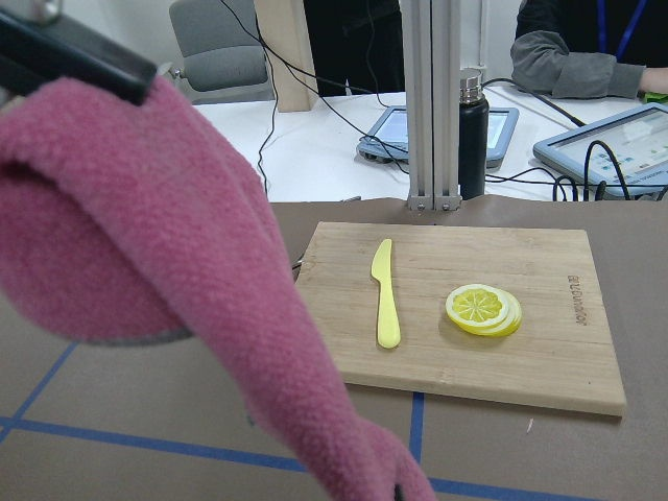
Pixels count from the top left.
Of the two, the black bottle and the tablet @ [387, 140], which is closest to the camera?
The black bottle is closer to the camera.
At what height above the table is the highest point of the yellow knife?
Its top is 0.023 metres up.
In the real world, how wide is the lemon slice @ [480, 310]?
Something like 0.070 metres.
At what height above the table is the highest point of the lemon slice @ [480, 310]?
Its top is 0.036 metres up.
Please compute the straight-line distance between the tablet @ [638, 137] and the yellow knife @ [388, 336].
0.722 metres
